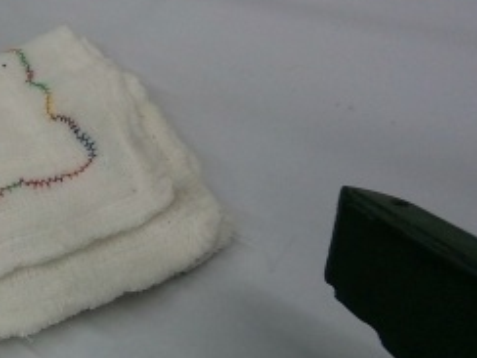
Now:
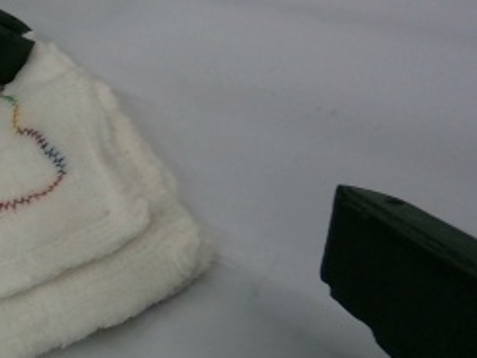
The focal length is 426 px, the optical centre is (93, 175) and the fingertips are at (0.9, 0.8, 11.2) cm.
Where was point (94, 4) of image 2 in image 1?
[125, 5]
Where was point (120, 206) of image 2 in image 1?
[146, 184]
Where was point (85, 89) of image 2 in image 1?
[114, 79]
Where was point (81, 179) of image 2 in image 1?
[110, 160]
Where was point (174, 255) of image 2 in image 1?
[196, 230]
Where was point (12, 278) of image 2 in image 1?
[46, 247]
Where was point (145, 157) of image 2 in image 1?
[171, 142]
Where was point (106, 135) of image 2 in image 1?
[135, 122]
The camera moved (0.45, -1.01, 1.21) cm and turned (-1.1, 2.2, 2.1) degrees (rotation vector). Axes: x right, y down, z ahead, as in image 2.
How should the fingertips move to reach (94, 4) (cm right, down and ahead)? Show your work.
Same point in image 1: (125, 5)
Lens distortion: small
With the camera's turn undone = (125, 5) rotated by (1.1, -2.2, -2.1) degrees = (102, -5)
Disparity in y = -5 − 4 = -9 px, too small to triangulate
Estimated depth ≈ 23.0 cm
Right of the camera = (x − centre x) × depth ÷ focal length = (94 − 93) × 23.0 ÷ 426 = 0.1 cm
Down from the camera = (y − centre y) × depth ÷ focal length = (4 − 175) × 23.0 ÷ 426 = -9.2 cm
Offset = (right, down, depth) − fingertips = (0.1, -9.2, 23.0) − (0.9, 0.8, 11.2) = (-0.8, -10.0, 11.8) cm
Would the fingertips close on that exact spot? no
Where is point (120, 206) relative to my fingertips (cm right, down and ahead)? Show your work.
Same point in image 1: (146, 184)
Lens distortion: small
With the camera's turn undone = (146, 184) rotated by (1.1, -2.2, -2.1) degrees = (130, 174)
Disparity in y = 174 − 206 = -32 px
Pixels from centre = 174 − 175 = -1 px
Depth = (focal length × move down − pixels from centre × move ahead) ÷ disparity = (426 × (-1.01) − (-1) × 1.21) ÷ (-32) = (-430.26 − (-1.21)) ÷ (-32) = -429.05 ÷ (-32) = 13.4 cm
Right of the camera = (x − centre x) × depth ÷ focal length = (120 − 93) × 13.4 ÷ 426 = 0.8 cm
Down from the camera = (y − centre y) × depth ÷ focal length = (206 − 175) × 13.4 ÷ 426 = 1.0 cm
Offset = (right, down, depth) − fingertips = (0.8, 1.0, 13.4) − (0.9, 0.8, 11.2) = (-0.1, 0.2, 2.2) cm
Would the fingertips close on that exact spot? no
